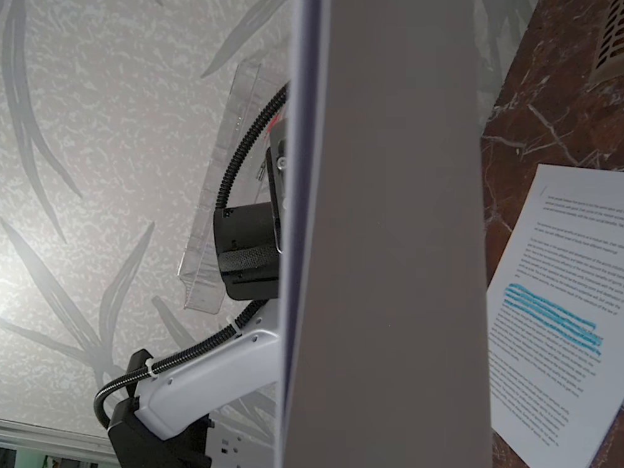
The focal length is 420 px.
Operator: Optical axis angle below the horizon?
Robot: about 16 deg
